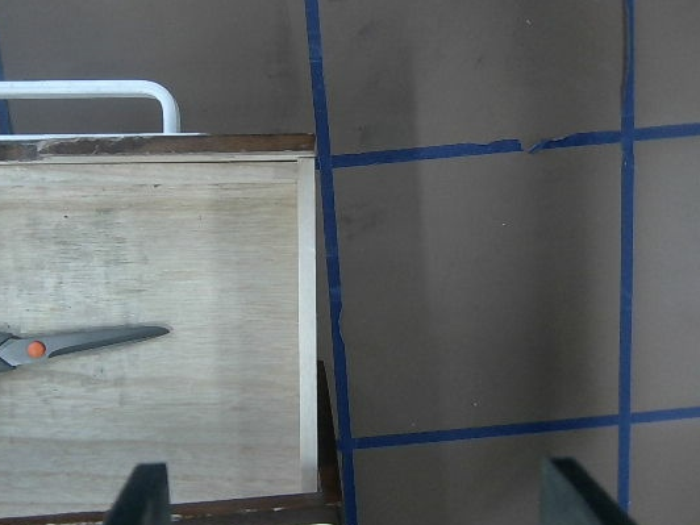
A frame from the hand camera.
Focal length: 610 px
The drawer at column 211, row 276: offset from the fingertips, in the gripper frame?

70 mm to the left / 22 mm up / 212 mm forward.

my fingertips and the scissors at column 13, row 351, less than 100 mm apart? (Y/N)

N.

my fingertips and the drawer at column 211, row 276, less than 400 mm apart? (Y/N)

Y.

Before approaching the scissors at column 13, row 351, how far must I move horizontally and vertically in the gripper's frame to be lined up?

188 mm to the left / 22 mm down.

